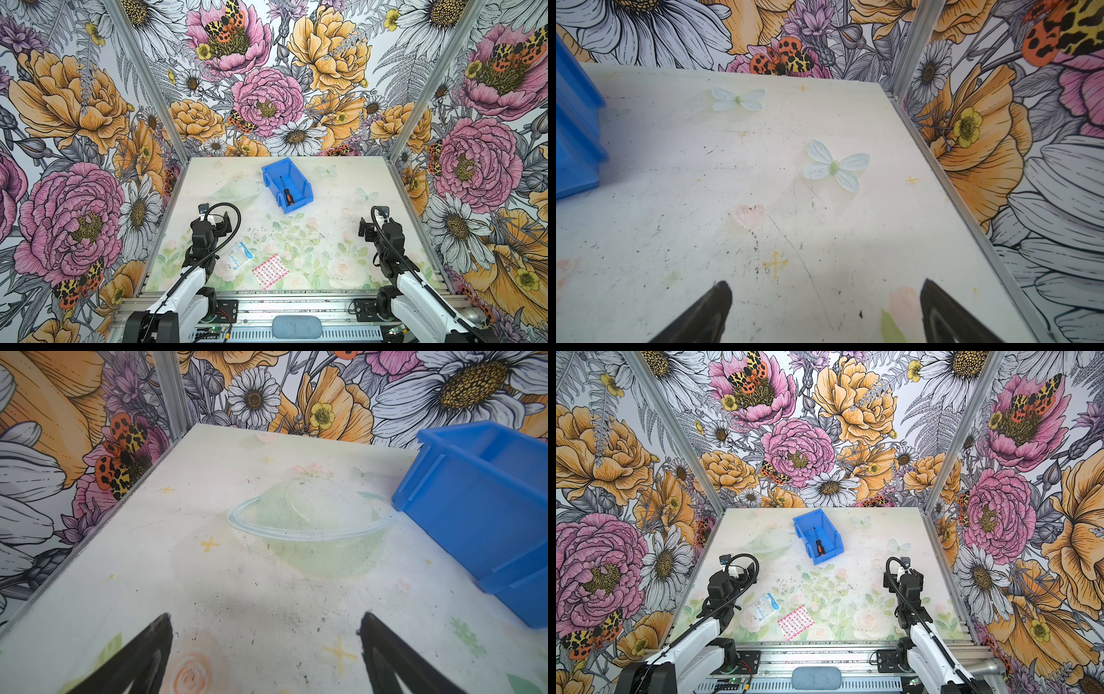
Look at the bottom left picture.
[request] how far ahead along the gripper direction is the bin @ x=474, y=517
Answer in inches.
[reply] 5.6 in
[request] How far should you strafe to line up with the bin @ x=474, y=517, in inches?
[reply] 9.8 in right
